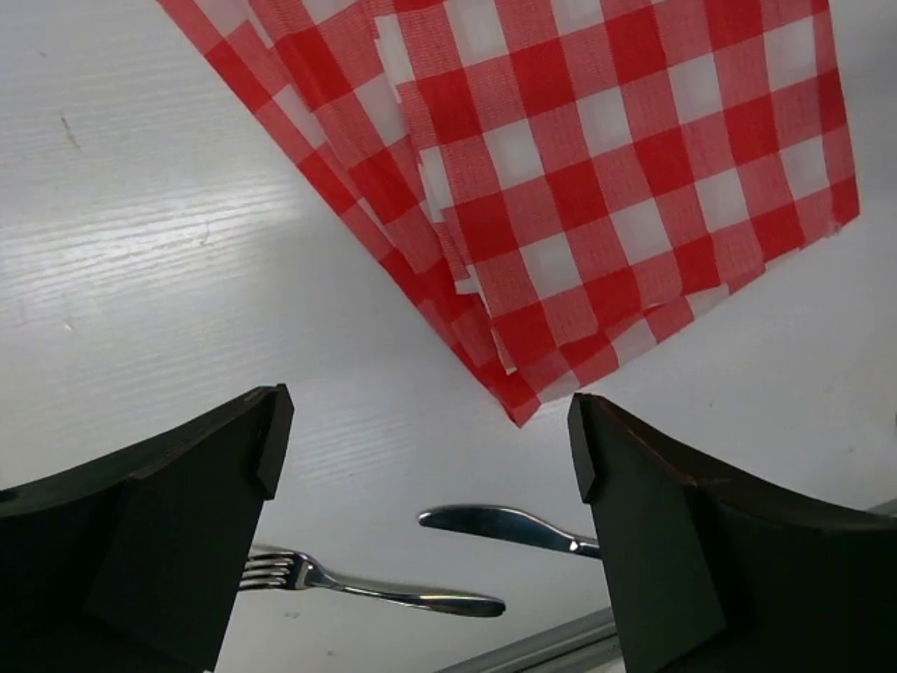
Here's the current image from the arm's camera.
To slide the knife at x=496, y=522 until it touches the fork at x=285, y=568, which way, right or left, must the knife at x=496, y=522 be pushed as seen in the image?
left
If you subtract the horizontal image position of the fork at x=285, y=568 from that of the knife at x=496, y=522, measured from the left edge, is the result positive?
yes
